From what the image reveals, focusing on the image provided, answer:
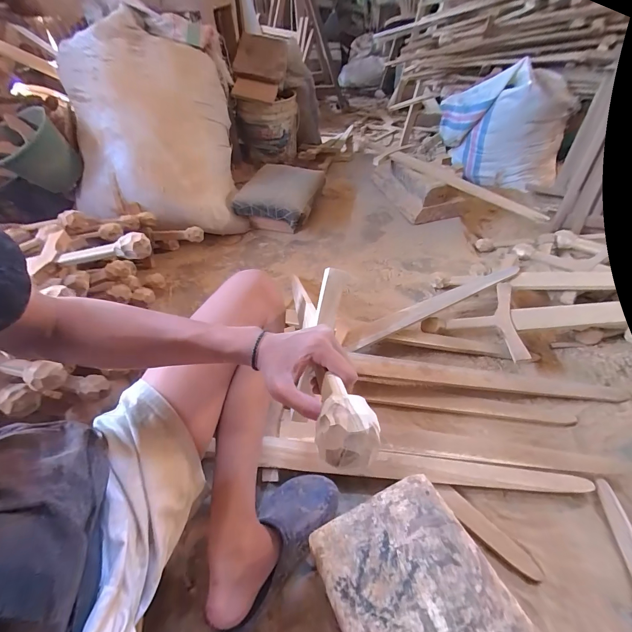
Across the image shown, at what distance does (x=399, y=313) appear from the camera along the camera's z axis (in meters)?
0.879

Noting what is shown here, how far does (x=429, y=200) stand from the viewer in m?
1.274

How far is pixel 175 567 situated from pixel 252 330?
0.507 meters

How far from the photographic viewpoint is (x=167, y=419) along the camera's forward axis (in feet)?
1.487

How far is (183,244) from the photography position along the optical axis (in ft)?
4.399

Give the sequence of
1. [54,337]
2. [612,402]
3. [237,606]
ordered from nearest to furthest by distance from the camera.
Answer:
[54,337]
[237,606]
[612,402]

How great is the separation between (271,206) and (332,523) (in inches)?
43.88

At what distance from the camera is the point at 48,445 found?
1.220ft

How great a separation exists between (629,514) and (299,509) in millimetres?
617

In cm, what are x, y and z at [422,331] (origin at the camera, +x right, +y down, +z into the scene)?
(30.2, 4.3, 89.6)

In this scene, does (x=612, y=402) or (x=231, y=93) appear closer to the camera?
(x=612, y=402)

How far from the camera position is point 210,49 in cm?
135.0

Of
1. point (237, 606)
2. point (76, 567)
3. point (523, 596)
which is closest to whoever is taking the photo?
point (76, 567)

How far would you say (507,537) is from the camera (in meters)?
0.571

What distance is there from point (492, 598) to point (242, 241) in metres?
1.251

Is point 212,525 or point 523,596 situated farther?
point 523,596

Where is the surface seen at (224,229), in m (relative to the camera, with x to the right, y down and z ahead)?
(-0.377, -0.354, 1.308)

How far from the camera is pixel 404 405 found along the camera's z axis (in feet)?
2.541

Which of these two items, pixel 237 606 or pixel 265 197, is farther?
pixel 265 197

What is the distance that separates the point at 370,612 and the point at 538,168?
1850 mm

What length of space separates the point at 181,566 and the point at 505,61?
202.6 centimetres

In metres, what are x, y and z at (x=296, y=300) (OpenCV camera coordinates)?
(-0.046, -0.037, 0.750)

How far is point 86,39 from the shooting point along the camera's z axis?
3.756ft
